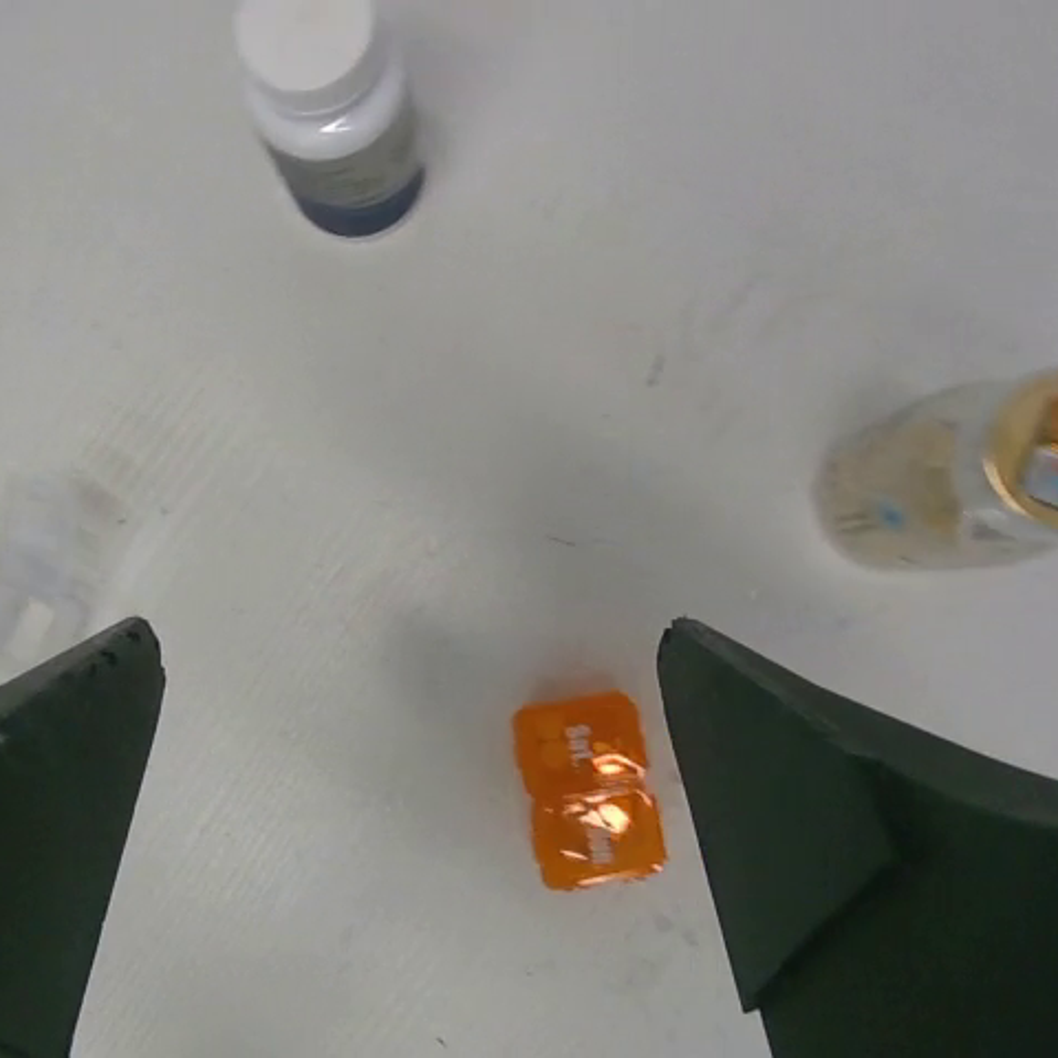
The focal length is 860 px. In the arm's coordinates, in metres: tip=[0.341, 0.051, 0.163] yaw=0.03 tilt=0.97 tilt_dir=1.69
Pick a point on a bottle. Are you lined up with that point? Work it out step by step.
Bottle: pixel (331, 109)
Spot straight below the gripper: (470, 623)
Error right in the image ≈ -0.034 m
Error up in the image ≈ 0.146 m
Image right, in the arm's axes = (cos(yaw), sin(yaw)) = (cos(0.03), sin(0.03)) = (1.000, 0.030)
Image up, in the arm's axes = (-sin(yaw), cos(yaw)) = (-0.030, 1.000)
Move = error right · image right + error up · image up = -0.034 · (1.000, 0.030) + 0.146 · (-0.030, 1.000) = (-0.038, 0.145) m
New position = tip + move = (0.341, 0.051) + (-0.038, 0.145) = (0.303, 0.196) m
Distance to move = √((-0.038)² + 0.145²) = 0.150 m
Lined up (within 0.02 m)? 0.150 ≥ 0.02, so no
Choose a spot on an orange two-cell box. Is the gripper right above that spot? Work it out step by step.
Orange two-cell box: pixel (580, 748)
Spot straight below the gripper: (470, 623)
Error right in the image ≈ 0.036 m
Error up in the image ≈ -0.038 m
Image right, in the arm's axes = (cos(yaw), sin(yaw)) = (cos(0.03), sin(0.03)) = (1.000, 0.030)
Image up, in the arm's axes = (-sin(yaw), cos(yaw)) = (-0.030, 1.000)
Move = error right · image right + error up · image up = 0.036 · (1.000, 0.030) + (-0.038) · (-0.030, 1.000) = (0.037, -0.037) m
New position = tip + move = (0.341, 0.051) + (0.037, -0.037) = (0.378, 0.014) m
Distance to move = √(0.037² + (-0.037)²) = 0.052 m
Lined up (within 0.02 m)? 0.052 ≥ 0.02, so no
